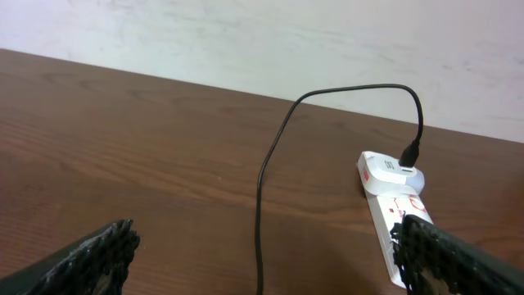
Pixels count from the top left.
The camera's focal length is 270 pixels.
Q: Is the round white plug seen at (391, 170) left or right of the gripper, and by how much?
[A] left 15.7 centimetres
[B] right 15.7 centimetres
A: B
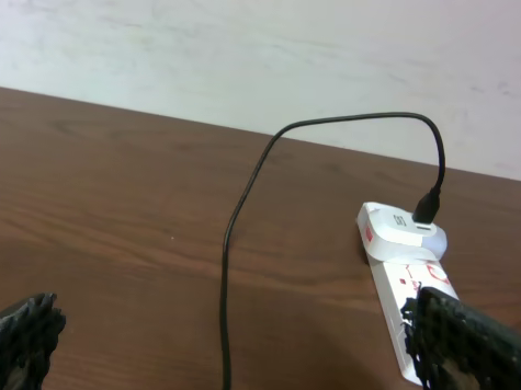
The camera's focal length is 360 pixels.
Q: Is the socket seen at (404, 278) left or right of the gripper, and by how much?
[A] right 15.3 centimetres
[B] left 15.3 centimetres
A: A
